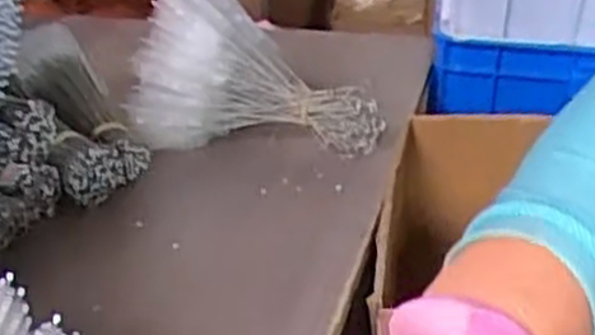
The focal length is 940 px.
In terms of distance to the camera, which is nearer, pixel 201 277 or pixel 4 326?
pixel 4 326

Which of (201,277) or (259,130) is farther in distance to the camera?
(259,130)

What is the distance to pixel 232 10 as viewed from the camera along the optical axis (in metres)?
0.81

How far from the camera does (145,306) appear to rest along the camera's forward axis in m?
0.57

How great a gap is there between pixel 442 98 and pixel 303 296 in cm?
49.7

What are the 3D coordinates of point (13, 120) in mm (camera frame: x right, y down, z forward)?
(-209, -35, 679)

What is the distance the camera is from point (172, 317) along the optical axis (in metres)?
0.57

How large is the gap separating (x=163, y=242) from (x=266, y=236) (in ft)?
0.26

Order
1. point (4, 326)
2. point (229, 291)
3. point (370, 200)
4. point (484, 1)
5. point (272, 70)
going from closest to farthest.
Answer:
point (4, 326) < point (229, 291) < point (370, 200) < point (272, 70) < point (484, 1)

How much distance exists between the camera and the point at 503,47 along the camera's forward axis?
1.03 meters

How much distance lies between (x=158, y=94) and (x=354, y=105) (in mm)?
169

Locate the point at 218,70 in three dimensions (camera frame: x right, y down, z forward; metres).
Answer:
(-0.070, -0.086, 0.825)

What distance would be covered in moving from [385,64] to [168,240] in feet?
2.40

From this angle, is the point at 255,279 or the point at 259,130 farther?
the point at 259,130

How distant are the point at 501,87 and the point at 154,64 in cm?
41.6

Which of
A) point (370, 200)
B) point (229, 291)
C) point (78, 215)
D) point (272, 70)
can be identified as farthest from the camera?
point (272, 70)

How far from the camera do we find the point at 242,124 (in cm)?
83.0

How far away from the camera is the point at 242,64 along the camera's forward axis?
2.724ft

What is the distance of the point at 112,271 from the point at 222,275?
0.242 feet

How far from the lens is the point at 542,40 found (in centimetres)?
102.2

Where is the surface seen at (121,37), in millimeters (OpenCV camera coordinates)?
(-258, -190, 1361)

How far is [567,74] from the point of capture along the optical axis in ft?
3.35

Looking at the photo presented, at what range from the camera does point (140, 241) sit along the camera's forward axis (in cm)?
65.5
